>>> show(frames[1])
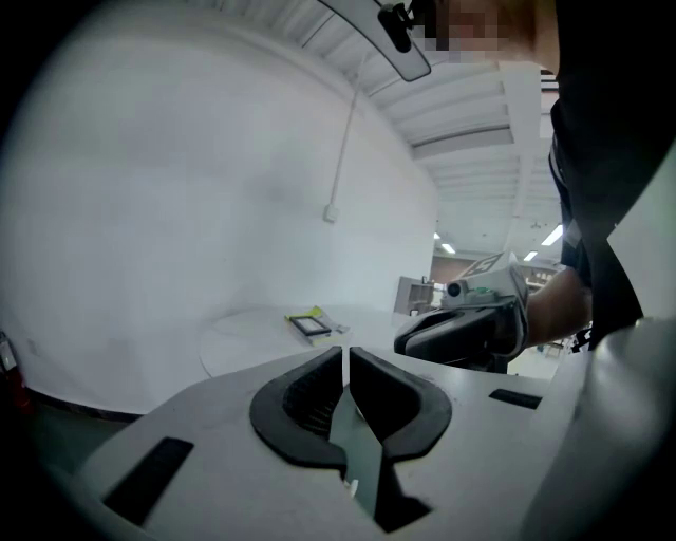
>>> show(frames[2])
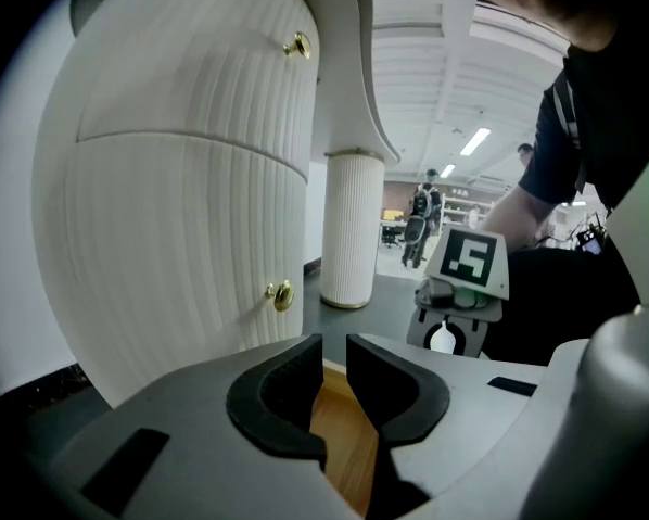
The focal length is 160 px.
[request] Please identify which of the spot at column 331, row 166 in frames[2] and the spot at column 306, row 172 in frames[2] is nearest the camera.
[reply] The spot at column 306, row 172 in frames[2]
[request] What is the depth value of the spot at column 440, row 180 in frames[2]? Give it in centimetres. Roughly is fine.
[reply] Approximately 446 cm
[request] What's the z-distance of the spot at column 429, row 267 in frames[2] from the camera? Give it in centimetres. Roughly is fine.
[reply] Approximately 17 cm
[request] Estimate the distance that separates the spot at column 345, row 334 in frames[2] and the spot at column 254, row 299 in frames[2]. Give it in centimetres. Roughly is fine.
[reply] Approximately 56 cm
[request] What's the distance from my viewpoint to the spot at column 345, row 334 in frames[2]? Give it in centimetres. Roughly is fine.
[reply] Approximately 60 cm
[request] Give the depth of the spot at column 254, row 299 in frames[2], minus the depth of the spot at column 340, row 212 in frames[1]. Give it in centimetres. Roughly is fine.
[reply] -88 cm
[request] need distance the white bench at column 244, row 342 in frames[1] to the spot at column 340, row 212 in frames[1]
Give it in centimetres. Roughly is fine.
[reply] Approximately 89 cm
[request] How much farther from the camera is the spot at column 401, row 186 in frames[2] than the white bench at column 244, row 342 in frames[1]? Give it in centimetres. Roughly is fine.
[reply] 476 cm
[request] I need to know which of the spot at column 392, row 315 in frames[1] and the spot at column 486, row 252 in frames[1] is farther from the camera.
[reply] The spot at column 486, row 252 in frames[1]
